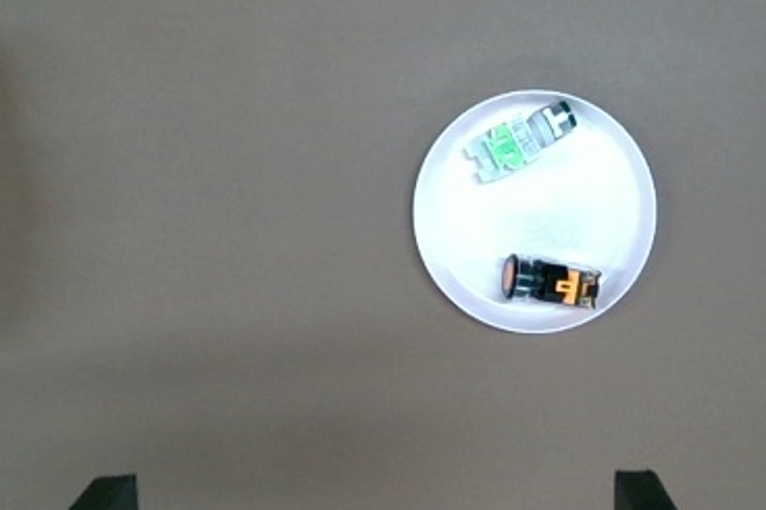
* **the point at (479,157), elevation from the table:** 17 millimetres
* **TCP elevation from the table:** 466 millimetres
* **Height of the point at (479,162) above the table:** 15 millimetres
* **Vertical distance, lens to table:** 629 millimetres
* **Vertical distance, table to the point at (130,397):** 0 millimetres
